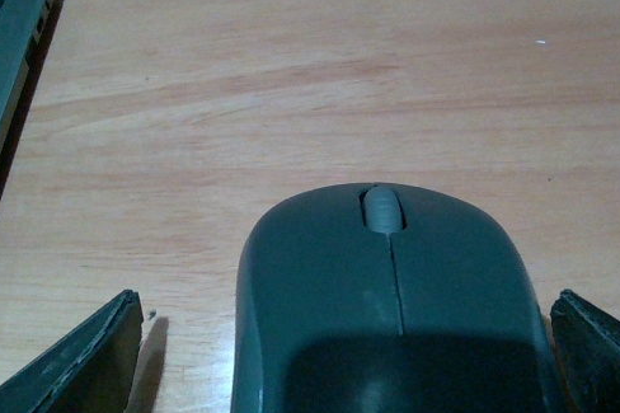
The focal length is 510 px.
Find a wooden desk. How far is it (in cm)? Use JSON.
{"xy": [314, 40], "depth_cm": 18.4}
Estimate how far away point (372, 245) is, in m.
0.10
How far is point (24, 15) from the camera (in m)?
0.18
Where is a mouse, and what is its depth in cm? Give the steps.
Position in the image: (398, 343)
Edges: (235, 339), (548, 339)
Apparent span = 548 − 235 = 313 px
Physical span ≈ 5.6 cm
Distance = focal length × physical span / apparent span = 510 × 5.6 / 313 = 9.1 cm
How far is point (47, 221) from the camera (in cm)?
13.8
